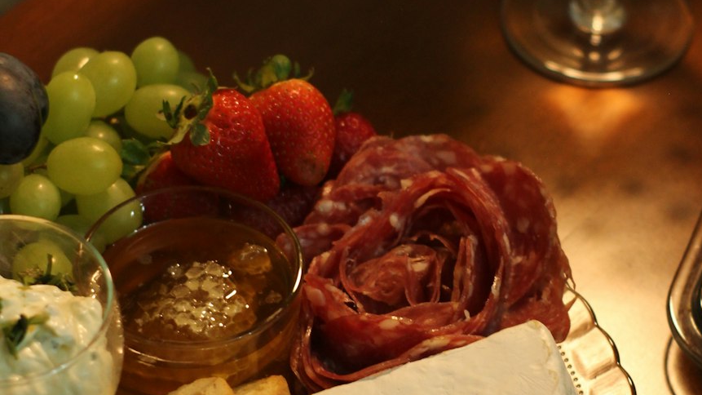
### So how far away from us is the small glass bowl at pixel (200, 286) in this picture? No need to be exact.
The depth is 22 inches.

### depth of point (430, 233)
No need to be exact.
Its depth is about 23 inches.

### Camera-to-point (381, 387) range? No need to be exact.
It's about 21 inches away.

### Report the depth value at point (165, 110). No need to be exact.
Close to 23 inches.

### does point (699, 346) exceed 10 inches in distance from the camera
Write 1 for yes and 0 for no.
1

